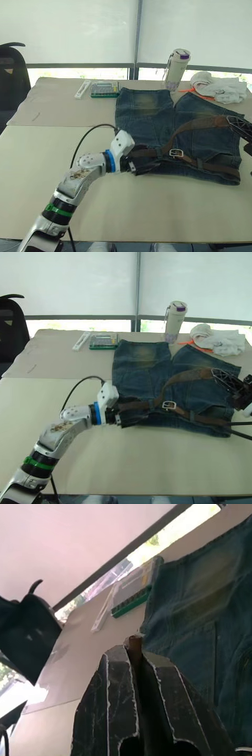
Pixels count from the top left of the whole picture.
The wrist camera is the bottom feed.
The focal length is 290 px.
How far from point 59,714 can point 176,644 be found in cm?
31.0

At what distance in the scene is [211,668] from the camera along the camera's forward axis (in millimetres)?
349

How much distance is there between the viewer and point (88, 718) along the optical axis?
2.55 inches

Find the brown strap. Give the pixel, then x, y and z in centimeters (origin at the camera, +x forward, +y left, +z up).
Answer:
(134, 646), at (9.2, -0.3, -0.5)

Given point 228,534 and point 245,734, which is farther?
point 228,534

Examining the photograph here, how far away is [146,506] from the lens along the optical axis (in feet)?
2.70

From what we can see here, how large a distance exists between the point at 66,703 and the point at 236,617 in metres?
0.40

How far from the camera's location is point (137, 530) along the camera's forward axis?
2.853 feet

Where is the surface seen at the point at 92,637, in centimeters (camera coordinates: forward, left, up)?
(72.5, 8.4, -1.9)

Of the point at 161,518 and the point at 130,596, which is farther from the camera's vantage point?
the point at 161,518

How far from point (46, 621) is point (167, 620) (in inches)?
26.64

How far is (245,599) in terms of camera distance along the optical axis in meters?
0.37

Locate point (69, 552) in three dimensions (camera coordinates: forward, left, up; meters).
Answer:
(0.980, 0.194, 0.270)

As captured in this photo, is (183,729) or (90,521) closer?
(183,729)

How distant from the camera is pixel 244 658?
31.8 centimetres

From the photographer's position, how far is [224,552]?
483 mm

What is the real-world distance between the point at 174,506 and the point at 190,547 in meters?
0.26

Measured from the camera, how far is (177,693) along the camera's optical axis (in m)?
0.07
